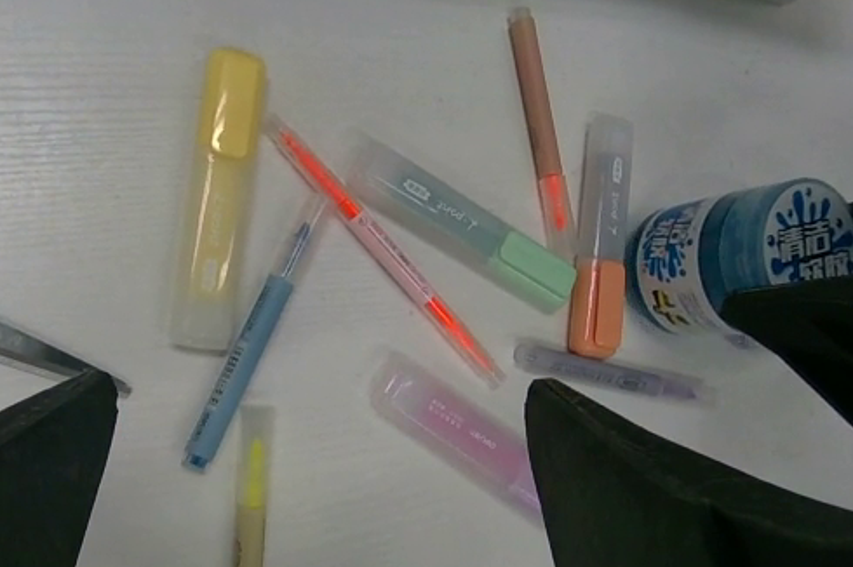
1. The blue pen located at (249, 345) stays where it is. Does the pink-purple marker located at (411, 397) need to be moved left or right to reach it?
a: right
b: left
b
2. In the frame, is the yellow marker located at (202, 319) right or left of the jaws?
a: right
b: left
b
